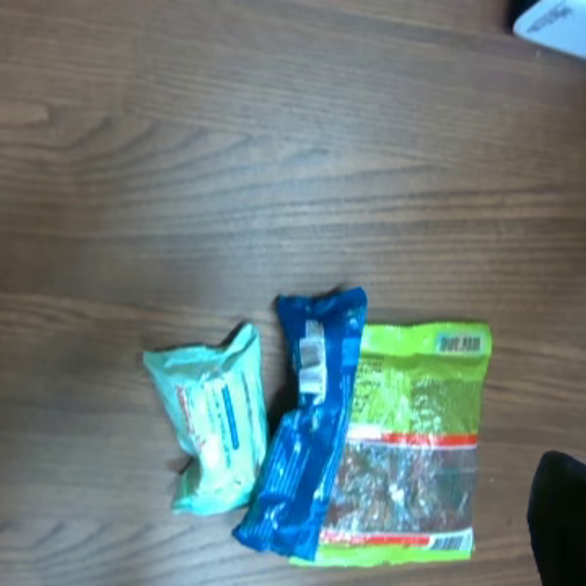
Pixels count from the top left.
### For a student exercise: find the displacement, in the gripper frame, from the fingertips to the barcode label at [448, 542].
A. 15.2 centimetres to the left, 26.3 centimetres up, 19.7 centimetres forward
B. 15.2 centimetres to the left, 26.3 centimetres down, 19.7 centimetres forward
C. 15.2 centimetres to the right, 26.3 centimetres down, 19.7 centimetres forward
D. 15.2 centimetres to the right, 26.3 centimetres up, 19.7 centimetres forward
C.

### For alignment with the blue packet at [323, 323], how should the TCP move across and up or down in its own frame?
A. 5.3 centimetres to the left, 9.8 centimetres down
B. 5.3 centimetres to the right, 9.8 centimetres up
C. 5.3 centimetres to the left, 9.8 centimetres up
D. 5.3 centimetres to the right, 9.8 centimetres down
D.

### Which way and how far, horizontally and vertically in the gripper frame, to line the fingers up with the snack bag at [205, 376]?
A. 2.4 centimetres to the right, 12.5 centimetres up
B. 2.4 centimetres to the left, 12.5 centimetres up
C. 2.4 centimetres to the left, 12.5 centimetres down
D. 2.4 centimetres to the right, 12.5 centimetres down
C.

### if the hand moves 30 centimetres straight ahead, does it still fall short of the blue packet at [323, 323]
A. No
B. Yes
A.

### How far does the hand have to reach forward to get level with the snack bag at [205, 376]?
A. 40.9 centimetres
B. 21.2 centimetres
B.

